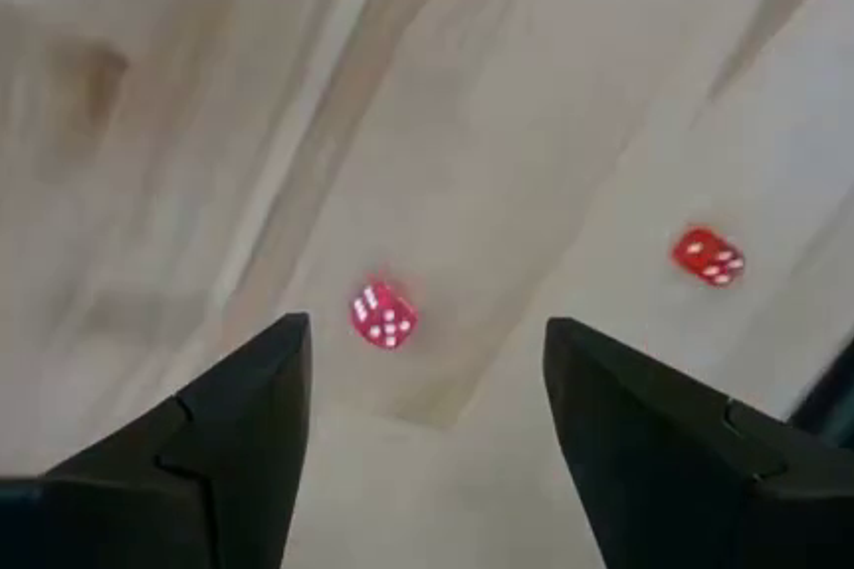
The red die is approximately 0.021 m in width.
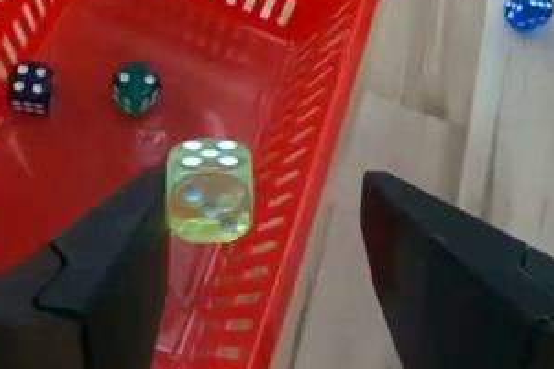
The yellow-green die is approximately 0.014 m in width.
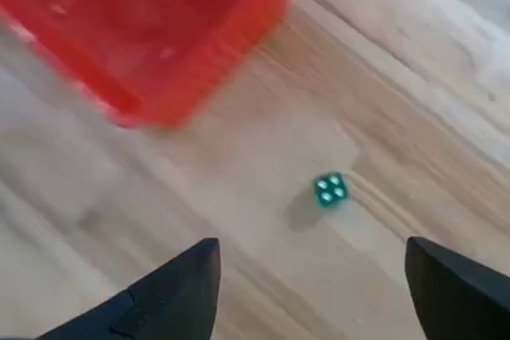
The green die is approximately 0.015 m in width.
